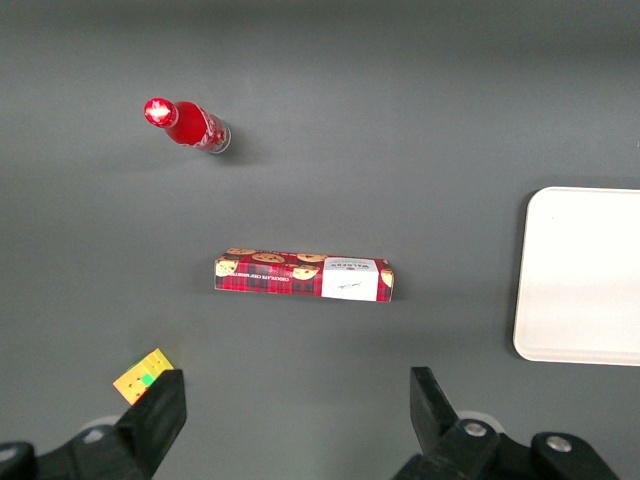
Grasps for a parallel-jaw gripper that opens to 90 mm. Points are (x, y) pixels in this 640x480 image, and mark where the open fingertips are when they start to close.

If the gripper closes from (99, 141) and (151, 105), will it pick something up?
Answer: No

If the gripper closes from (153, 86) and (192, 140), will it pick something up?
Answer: Yes

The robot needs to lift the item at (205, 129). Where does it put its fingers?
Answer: [[167, 141], [184, 97]]

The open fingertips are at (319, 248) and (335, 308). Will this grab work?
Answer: Yes

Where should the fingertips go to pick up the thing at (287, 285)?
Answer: [[303, 303], [310, 249]]

